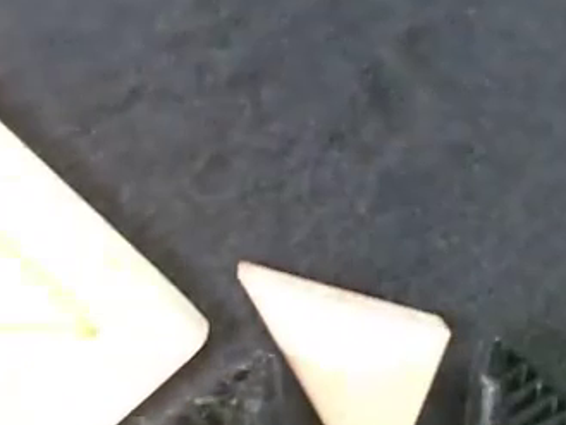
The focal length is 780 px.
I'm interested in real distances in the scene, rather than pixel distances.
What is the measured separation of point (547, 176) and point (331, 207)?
0.116 ft

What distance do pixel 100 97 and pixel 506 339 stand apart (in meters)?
0.077

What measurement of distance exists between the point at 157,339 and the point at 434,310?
0.150 feet

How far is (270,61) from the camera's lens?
118 millimetres

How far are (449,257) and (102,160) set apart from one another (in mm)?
57

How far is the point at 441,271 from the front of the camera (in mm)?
128

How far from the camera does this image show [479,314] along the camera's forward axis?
0.130 meters

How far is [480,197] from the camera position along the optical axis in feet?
0.409

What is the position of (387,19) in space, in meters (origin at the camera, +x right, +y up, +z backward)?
(0.016, 0.028, -0.117)

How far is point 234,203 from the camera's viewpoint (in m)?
0.124

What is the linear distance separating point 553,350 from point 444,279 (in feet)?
0.079

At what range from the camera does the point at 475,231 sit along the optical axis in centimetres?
12.6

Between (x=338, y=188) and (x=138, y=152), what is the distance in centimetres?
3.1

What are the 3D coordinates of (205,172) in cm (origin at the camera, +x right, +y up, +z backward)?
(-1.2, 0.6, -12.2)

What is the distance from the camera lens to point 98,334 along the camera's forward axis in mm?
122

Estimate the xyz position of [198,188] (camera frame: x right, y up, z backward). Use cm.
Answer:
(-1.3, 0.4, -12.3)

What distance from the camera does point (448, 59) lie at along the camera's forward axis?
4.68 inches

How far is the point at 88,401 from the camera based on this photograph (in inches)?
4.94
